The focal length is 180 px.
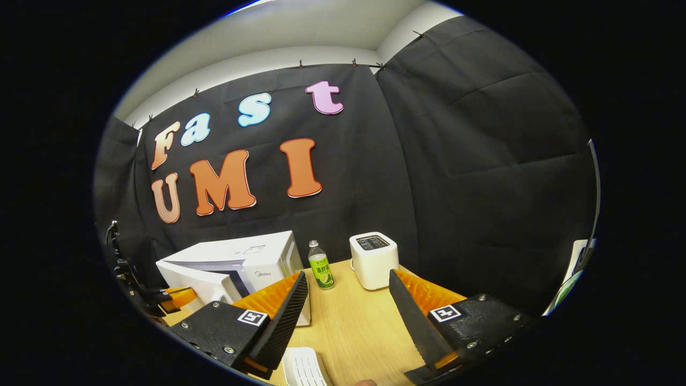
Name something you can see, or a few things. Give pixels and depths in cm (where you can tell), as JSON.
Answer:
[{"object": "green-labelled bottle", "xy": [320, 271], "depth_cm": 52.7}, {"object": "microwave", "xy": [241, 257], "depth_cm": 32.4}, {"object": "white toaster", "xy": [373, 259], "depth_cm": 47.0}, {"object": "white tray", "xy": [303, 367]}]

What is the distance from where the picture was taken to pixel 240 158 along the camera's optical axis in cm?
73.0

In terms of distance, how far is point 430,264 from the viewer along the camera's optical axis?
0.89 m

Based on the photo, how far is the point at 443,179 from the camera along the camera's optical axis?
0.77 m

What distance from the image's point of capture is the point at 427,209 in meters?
0.90

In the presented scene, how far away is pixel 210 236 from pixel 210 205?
0.626 feet

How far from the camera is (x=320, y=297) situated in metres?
0.48

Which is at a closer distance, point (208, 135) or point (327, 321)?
point (327, 321)

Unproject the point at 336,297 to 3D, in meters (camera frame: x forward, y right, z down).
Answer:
(0.473, -0.029, 0.372)

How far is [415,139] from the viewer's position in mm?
903

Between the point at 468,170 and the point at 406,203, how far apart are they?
407 millimetres

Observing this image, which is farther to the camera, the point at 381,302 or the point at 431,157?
the point at 431,157

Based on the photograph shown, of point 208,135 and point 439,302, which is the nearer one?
point 439,302

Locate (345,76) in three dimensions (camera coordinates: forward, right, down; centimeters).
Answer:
(90.2, 0.2, -93.0)

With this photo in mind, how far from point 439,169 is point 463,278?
675 mm

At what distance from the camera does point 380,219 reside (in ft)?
2.96

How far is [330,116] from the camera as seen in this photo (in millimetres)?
867

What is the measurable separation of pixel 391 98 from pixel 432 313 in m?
1.27
